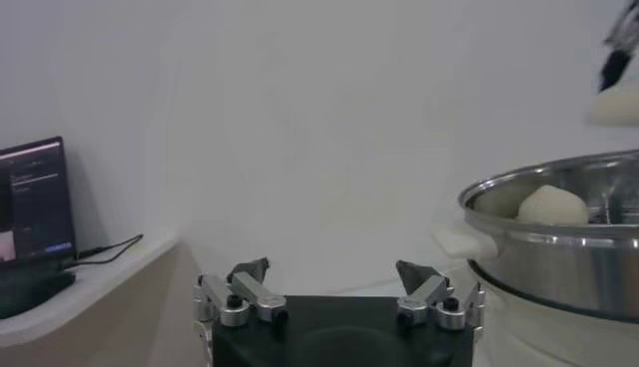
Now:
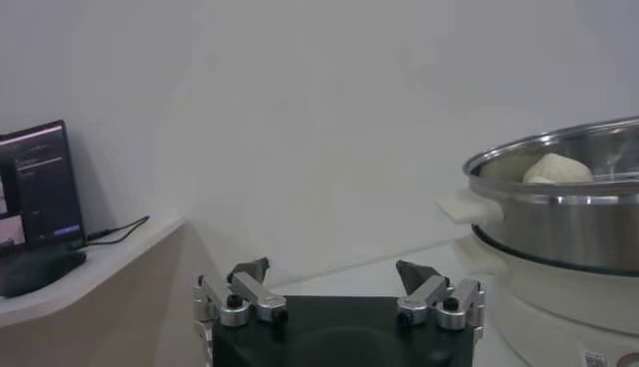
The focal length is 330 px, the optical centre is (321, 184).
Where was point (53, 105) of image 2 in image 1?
[52, 121]
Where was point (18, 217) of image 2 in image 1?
[9, 233]
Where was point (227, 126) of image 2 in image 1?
[224, 146]
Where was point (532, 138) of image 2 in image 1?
[527, 168]
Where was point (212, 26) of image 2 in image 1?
[213, 48]
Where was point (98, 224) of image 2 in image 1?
[91, 242]
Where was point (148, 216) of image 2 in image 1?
[142, 235]
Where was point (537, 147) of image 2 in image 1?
[532, 178]
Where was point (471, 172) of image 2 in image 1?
[466, 203]
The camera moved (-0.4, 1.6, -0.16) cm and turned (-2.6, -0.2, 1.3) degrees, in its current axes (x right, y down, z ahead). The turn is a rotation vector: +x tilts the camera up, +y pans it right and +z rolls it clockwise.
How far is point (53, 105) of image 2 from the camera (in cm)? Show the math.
Same point in image 1: (52, 121)
Lens distortion: small
Corrected for the turn = (52, 121) rotated by (2.6, 0.2, -1.3) degrees = (50, 112)
Shift in y = 112 − 105 = 7 px, too small to triangulate
Estimated depth ≈ 67.0 cm
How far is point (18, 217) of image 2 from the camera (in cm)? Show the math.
Same point in image 1: (9, 233)
Lens distortion: small
Corrected for the turn = (9, 233) rotated by (2.6, 0.2, -1.3) degrees = (14, 225)
Shift in y = 225 − 217 = 8 px, too small to triangulate
Estimated depth ≈ 65.0 cm
